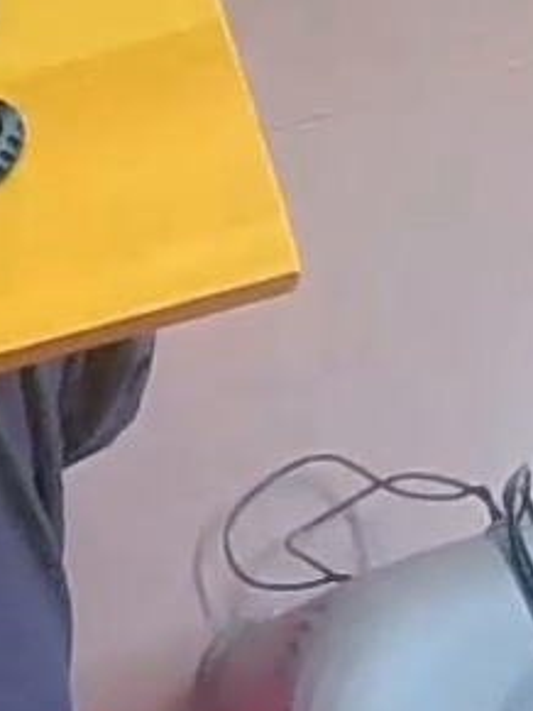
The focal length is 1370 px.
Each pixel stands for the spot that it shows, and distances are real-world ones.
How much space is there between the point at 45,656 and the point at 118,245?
0.136m

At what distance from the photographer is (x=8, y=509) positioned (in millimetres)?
401

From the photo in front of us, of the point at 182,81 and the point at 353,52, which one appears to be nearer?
the point at 182,81

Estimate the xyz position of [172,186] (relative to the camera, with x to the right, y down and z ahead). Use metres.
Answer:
(-0.025, -0.044, 0.373)

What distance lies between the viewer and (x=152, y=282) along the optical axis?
369mm

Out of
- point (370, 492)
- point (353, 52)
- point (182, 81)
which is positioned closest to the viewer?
point (182, 81)

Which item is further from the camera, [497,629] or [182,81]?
[497,629]

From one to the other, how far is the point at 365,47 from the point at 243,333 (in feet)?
0.651

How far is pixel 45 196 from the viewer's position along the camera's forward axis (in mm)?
373

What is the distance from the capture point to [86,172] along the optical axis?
37.5cm

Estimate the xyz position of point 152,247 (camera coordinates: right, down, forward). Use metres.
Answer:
(-0.030, -0.028, 0.370)

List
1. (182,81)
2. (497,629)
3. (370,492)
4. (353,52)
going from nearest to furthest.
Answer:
(182,81) < (497,629) < (370,492) < (353,52)

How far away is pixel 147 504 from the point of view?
91.4 centimetres

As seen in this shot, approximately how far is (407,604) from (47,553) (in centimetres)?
18.4

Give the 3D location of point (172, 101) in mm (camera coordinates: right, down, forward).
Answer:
(-25, -67, 378)

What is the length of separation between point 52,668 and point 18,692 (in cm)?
1.9

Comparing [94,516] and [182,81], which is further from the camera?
[94,516]

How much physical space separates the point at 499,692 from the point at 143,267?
25.7 centimetres

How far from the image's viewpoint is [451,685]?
0.535 meters

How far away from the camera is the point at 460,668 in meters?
0.537

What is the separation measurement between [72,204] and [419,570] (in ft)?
0.809

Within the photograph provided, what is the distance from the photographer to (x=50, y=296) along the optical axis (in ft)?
1.208

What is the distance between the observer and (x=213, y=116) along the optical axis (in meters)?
0.376
